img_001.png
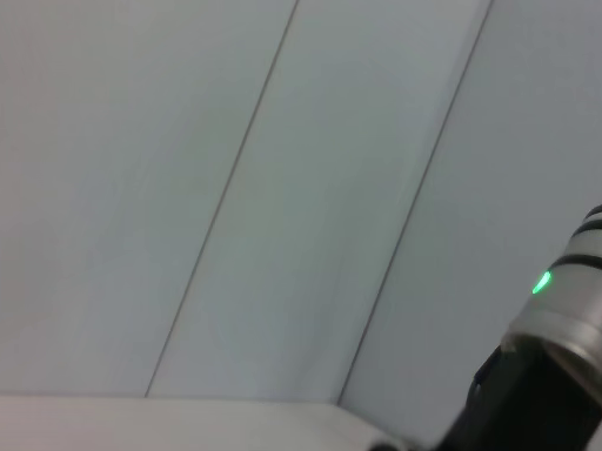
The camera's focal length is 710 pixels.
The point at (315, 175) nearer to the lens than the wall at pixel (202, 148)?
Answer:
no
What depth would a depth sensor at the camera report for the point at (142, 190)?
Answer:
roughly 63.6 cm
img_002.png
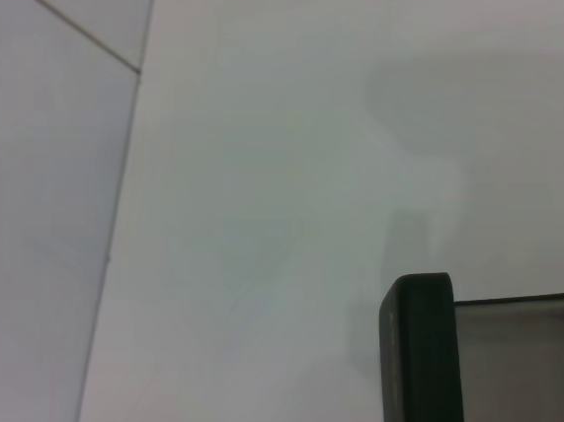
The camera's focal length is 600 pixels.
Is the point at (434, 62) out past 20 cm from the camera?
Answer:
yes
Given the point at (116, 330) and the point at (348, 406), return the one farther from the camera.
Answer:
the point at (116, 330)
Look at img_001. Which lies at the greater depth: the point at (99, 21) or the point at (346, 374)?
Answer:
the point at (346, 374)
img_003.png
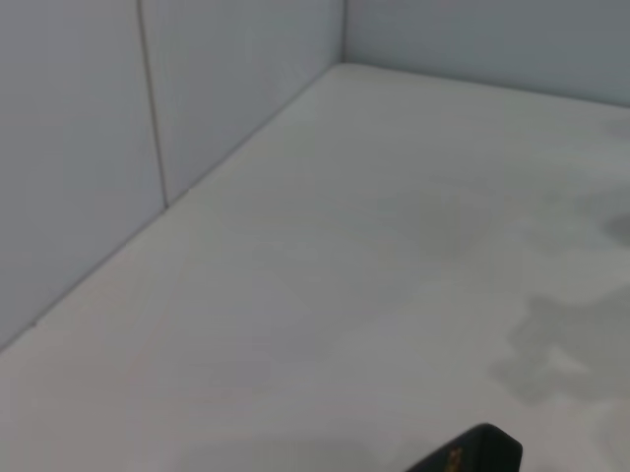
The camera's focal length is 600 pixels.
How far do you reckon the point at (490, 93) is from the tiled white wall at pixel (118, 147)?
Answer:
roughly 43.6 cm
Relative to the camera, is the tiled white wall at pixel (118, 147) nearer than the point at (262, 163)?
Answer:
yes
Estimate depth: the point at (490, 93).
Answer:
roughly 67.5 cm
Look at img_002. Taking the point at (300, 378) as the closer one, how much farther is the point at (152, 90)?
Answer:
roughly 13.0 cm
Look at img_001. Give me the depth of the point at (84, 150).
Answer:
roughly 57.6 cm
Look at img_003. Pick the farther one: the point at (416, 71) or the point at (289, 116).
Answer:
the point at (416, 71)
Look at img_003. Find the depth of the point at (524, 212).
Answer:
roughly 47.6 cm
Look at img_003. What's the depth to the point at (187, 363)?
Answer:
roughly 34.0 cm
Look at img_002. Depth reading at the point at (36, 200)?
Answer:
roughly 36.3 cm
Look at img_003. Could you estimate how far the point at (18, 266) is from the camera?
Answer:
roughly 35.4 cm
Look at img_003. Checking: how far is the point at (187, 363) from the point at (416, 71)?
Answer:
roughly 51.3 cm
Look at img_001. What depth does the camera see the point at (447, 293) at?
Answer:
roughly 97.9 cm
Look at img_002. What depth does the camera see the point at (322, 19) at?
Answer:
roughly 38.6 cm
